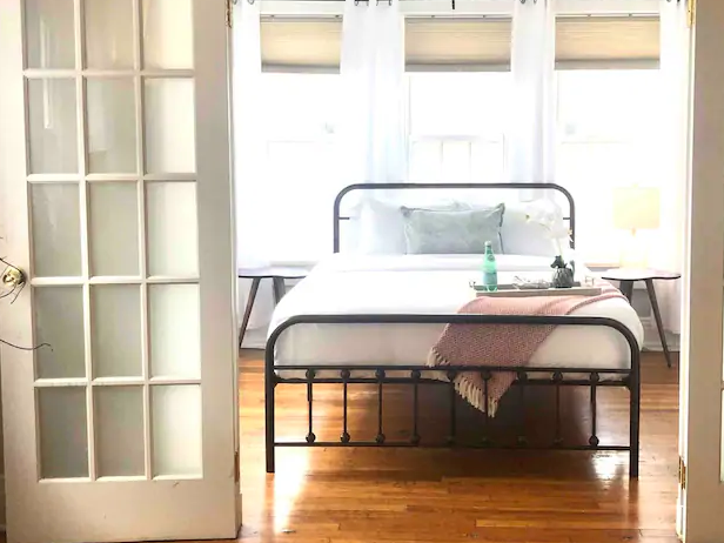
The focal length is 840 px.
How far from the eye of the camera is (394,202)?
18.5 ft

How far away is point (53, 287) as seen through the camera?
2.91 metres

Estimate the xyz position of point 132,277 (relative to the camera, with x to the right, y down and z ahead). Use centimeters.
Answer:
(-76, 2, 288)

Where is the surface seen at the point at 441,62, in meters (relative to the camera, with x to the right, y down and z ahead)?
(0.55, -1.46, 5.78)

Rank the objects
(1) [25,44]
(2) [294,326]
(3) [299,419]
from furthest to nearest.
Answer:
(3) [299,419], (2) [294,326], (1) [25,44]

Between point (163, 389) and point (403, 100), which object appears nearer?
point (163, 389)

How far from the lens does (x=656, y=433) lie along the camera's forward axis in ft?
13.2

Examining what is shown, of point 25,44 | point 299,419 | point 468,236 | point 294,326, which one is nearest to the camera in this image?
point 25,44

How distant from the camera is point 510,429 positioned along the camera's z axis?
4.02m

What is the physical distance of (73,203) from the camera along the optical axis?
286cm

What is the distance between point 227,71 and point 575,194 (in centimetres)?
363

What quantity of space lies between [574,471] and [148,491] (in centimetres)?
172

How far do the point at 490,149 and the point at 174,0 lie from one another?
349cm

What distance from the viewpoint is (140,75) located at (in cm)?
275

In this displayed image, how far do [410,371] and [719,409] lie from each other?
4.23 ft

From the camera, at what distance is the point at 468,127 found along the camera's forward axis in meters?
5.89

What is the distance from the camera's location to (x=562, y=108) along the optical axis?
5792mm

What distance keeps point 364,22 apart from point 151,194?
3268 millimetres

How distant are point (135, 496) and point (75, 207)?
1.00 m

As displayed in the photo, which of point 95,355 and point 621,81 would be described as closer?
point 95,355

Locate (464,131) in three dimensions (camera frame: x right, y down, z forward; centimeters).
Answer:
(73, -100, 589)

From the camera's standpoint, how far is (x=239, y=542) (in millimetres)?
2987
